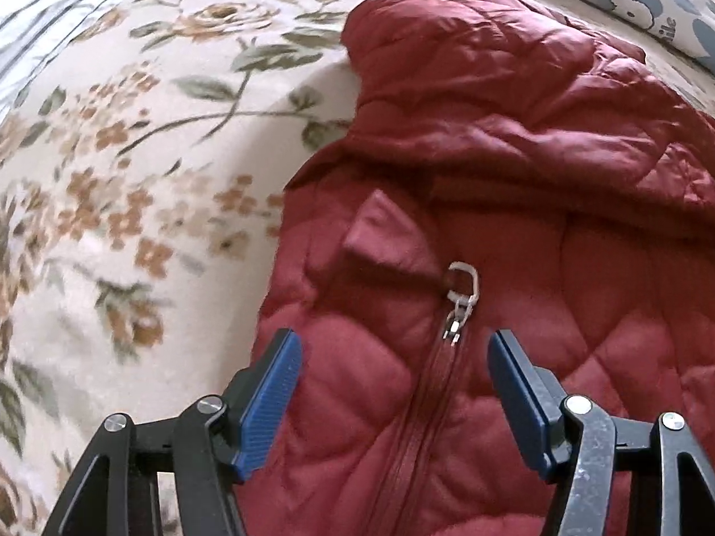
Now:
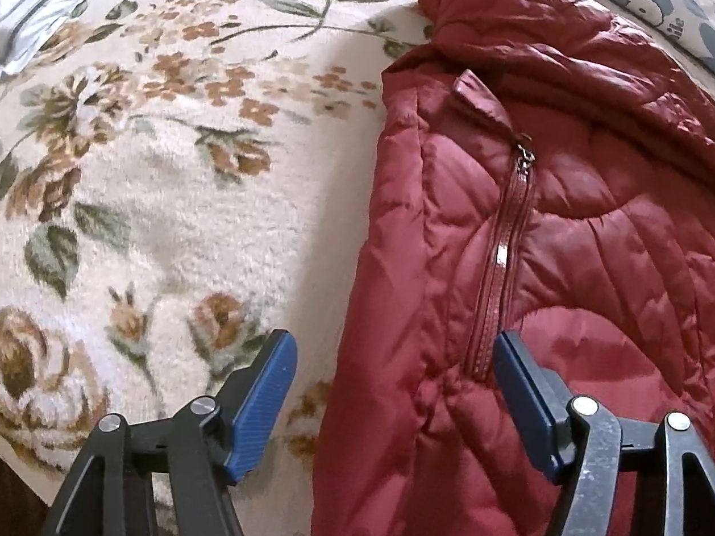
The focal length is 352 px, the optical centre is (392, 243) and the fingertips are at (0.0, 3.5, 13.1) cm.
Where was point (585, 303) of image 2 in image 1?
[517, 507]
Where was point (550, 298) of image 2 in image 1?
[464, 513]
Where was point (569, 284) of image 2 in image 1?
[494, 493]
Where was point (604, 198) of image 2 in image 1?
[568, 352]
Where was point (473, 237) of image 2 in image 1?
[362, 461]
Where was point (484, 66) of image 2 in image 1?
[410, 166]
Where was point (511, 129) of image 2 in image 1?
[437, 275]
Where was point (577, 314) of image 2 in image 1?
[503, 524]
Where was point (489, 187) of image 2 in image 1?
[391, 384]
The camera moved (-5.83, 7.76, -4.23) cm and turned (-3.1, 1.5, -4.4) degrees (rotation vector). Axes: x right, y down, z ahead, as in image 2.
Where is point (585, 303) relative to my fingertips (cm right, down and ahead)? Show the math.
In image 1: (517, 507)
Lens distortion: too large to triangulate
Depth by eye ≈ 15.8 cm
Right of the camera ≈ 9.8 cm
Down from the camera ≈ 3.0 cm
Offset = (right, down, depth) - fingertips = (9.8, 3.0, 15.8) - (0.0, 3.5, 13.1) = (9.8, -0.5, 2.7) cm
Would closing now pinch that exact spot? no
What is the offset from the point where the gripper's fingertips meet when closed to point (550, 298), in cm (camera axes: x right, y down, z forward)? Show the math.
In image 1: (464, 513)
Lens distortion: too large to triangulate
Depth by eye ≈ 15.7 cm
Right of the camera ≈ 7.7 cm
Down from the camera ≈ 2.6 cm
Offset = (right, down, depth) - fingertips = (7.7, 2.6, 15.7) - (0.0, 3.5, 13.1) = (7.7, -0.9, 2.6) cm
Would closing now pinch that exact spot? no
